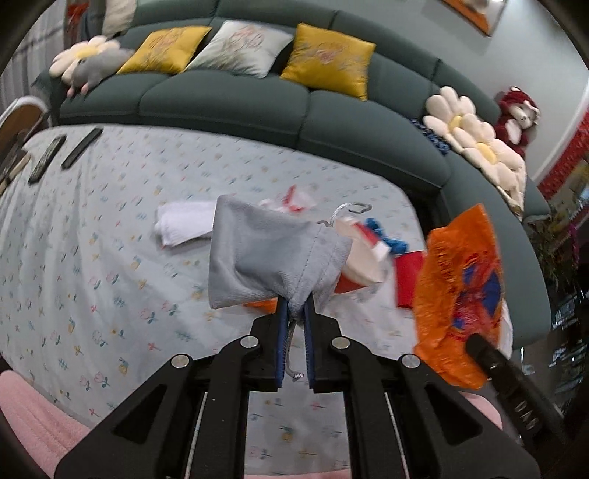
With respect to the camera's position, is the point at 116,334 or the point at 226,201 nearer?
the point at 226,201

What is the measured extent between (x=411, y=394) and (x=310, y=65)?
120.7cm

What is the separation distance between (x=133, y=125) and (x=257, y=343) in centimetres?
108.1

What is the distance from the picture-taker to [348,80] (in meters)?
0.887

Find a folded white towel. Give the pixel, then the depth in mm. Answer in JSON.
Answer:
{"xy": [184, 223], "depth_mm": 279}

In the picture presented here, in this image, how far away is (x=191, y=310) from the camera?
0.776ft

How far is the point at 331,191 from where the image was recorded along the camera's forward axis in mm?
421

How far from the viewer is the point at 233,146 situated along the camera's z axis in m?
0.431

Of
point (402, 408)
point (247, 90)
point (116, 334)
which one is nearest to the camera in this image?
point (402, 408)

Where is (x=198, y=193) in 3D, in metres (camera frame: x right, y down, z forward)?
(-0.156, -0.073, 0.338)

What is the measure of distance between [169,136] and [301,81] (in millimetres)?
809

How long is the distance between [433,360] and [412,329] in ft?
0.558

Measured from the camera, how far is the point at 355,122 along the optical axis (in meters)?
0.786

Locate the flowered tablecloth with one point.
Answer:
[92,240]

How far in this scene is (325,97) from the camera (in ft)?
2.866

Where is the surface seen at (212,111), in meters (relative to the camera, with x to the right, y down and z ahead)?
(-0.307, -0.474, 0.705)

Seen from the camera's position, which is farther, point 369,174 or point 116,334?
point 369,174

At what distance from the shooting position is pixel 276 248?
13.1cm

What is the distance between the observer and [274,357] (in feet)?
0.244

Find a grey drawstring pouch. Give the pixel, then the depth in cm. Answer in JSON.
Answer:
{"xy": [269, 254], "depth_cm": 12.8}
